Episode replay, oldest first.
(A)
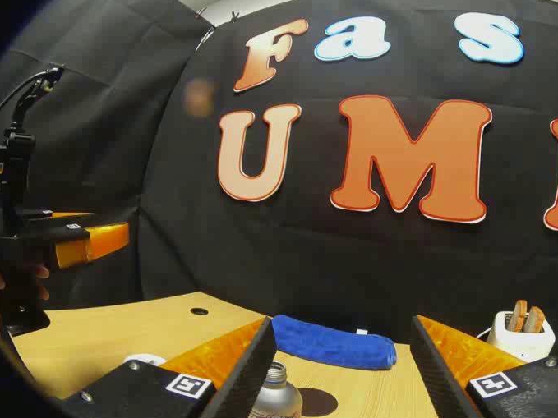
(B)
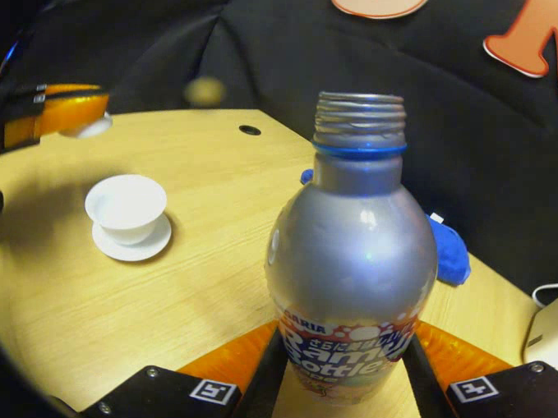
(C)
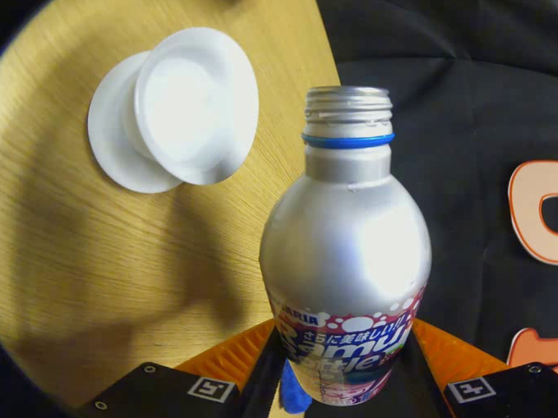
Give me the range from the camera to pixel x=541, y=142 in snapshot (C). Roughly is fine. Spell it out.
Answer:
thirty-one centimetres
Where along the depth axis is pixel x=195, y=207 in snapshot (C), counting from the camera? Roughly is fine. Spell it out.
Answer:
eighteen centimetres
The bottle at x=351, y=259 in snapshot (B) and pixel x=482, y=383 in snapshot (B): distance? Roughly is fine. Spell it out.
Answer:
seven centimetres
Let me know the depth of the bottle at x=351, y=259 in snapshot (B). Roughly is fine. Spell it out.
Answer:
seven centimetres
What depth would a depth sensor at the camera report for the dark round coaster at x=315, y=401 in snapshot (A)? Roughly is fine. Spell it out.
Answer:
twenty-eight centimetres
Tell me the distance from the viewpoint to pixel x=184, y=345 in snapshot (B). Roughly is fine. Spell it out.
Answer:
sixteen centimetres
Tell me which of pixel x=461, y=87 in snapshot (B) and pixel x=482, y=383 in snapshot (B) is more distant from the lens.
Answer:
pixel x=461, y=87 in snapshot (B)
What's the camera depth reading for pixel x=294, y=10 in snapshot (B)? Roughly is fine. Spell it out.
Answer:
forty-two centimetres
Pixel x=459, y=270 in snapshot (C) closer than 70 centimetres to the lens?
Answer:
yep
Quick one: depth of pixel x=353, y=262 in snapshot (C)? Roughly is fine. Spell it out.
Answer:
seven centimetres
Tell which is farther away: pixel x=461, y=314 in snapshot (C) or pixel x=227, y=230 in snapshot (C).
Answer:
pixel x=461, y=314 in snapshot (C)
